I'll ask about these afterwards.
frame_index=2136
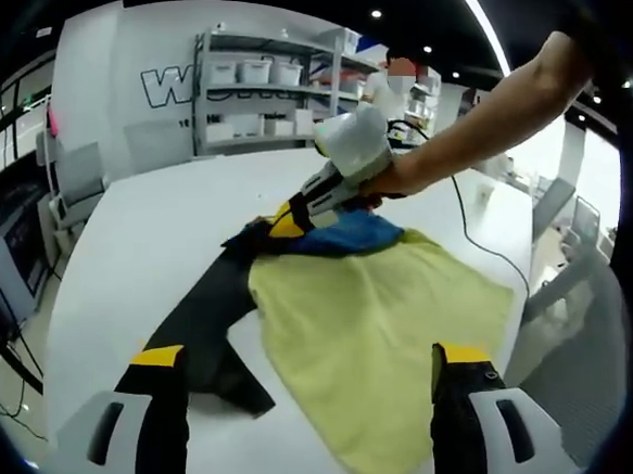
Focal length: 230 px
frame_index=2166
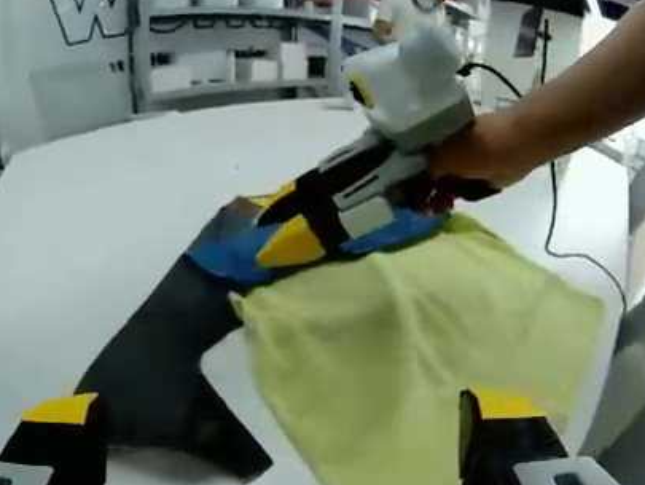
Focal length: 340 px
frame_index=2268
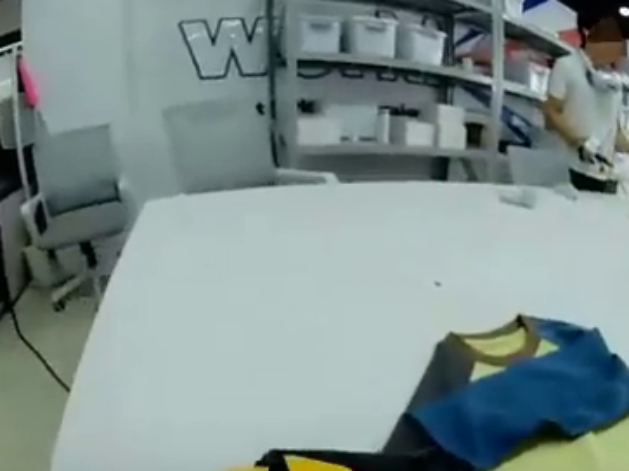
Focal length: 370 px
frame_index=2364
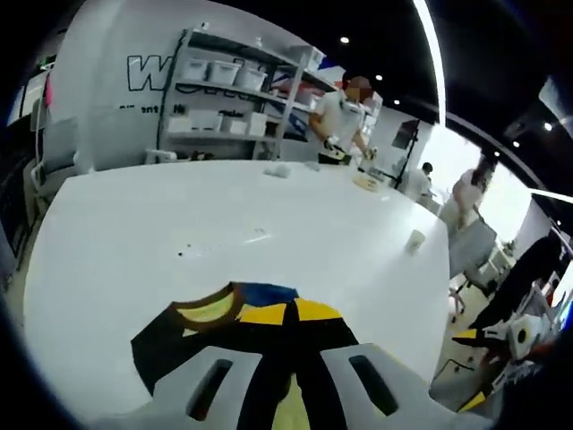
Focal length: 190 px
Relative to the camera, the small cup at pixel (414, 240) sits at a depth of 0.638 m.
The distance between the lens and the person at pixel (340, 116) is 1.447 m.
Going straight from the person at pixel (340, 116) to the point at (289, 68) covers 1.496 m.
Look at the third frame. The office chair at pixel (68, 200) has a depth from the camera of 1.874 m.
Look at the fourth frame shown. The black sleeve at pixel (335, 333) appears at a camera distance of 0.064 m.
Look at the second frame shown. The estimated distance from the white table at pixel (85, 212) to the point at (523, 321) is 0.556 m.
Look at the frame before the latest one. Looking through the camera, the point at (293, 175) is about 1.536 m away.
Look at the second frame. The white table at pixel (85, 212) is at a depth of 0.392 m.
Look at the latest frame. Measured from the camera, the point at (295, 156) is 1.369 m away.
